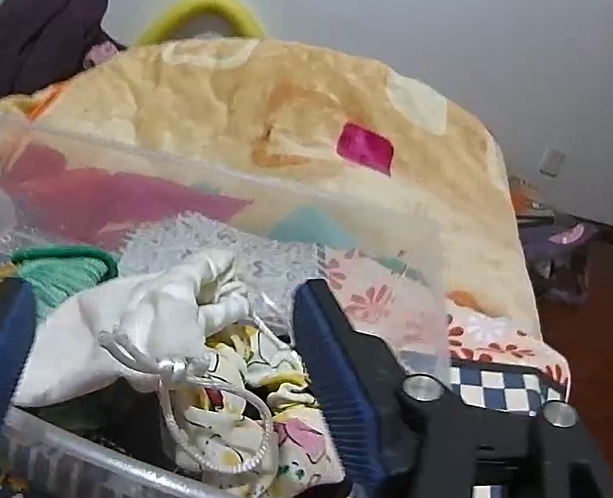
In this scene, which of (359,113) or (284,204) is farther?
(359,113)

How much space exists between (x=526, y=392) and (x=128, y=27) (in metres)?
1.543

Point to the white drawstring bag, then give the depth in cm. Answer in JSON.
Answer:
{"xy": [168, 327], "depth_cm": 13.4}

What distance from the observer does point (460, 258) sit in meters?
0.596

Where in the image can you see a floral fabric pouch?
(257,416)

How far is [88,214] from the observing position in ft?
0.873

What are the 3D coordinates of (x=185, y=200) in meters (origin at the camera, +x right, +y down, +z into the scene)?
(-0.063, -0.025, 0.253)

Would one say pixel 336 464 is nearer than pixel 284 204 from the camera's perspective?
Yes

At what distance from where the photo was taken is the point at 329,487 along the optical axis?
17.2cm

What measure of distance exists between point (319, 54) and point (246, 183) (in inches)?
22.96

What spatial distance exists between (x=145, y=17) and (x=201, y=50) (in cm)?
82.5

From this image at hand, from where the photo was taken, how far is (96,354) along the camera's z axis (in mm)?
138

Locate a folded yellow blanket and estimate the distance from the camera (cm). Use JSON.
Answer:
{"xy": [257, 108], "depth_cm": 70.6}

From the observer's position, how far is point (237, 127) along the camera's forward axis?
2.264 feet

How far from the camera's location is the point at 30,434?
12.1 cm

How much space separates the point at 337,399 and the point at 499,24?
1.598 m

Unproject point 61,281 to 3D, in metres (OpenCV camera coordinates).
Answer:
(-0.111, 0.018, 0.211)

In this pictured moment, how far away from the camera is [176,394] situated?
14.2cm

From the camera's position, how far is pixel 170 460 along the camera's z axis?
5.73 inches

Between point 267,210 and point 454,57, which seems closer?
point 267,210
